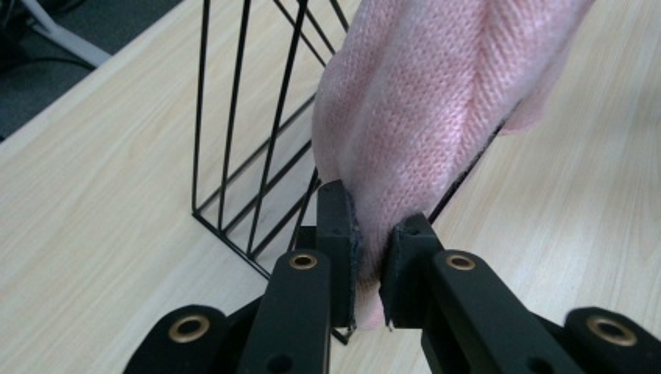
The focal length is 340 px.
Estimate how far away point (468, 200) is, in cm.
29.1
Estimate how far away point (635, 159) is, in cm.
30.7
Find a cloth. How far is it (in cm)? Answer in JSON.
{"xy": [429, 102], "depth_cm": 9.8}
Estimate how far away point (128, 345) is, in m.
0.244
